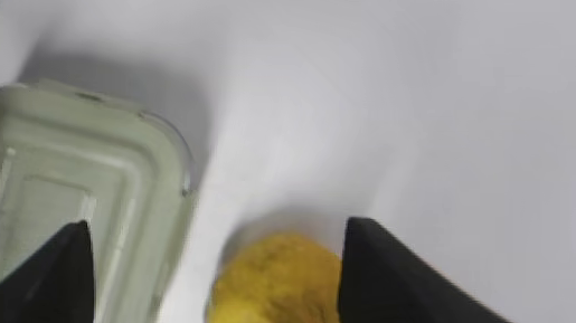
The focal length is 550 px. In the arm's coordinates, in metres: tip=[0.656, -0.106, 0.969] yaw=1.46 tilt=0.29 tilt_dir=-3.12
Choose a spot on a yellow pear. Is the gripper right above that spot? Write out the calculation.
Yellow pear: pixel (274, 313)
Where the gripper would land: (221, 145)
Gap right in the picture ~ 0.023 m
Gap up in the picture ~ -0.063 m
Picture right, in the arm's axes = (cos(yaw), sin(yaw)) = (cos(1.46), sin(1.46)) = (0.111, 0.994)
Picture up, in the arm's axes = (-sin(yaw), cos(yaw)) = (-0.994, 0.111)
Move = gap right * picture right + gap up * picture up = 0.023 * (0.111, 0.994) + (-0.063) * (-0.994, 0.111) = (0.065, 0.016) m
Target = tip + move = (0.656, -0.106) + (0.065, 0.016) = (0.721, -0.090) m
Distance to move = sqrt(0.065**2 + 0.016**2) = 0.067 m
Lined up (within 0.02 m)? 0.067 >= 0.02, so no
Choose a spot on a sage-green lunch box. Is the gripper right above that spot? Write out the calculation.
Sage-green lunch box: pixel (50, 220)
Where the gripper would land: (221, 145)
Gap right in the picture ~ -0.071 m
Gap up in the picture ~ -0.022 m
Picture right, in the arm's axes = (cos(yaw), sin(yaw)) = (cos(1.46), sin(1.46)) = (0.111, 0.994)
Picture up, in the arm's axes = (-sin(yaw), cos(yaw)) = (-0.994, 0.111)
Move = gap right * picture right + gap up * picture up = -0.071 * (0.111, 0.994) + (-0.022) * (-0.994, 0.111) = (0.014, -0.073) m
Target = tip + move = (0.656, -0.106) + (0.014, -0.073) = (0.670, -0.179) m
Distance to move = sqrt(0.014**2 + (-0.073)**2) = 0.074 m
Lined up (within 0.02 m)? 0.074 >= 0.02, so no
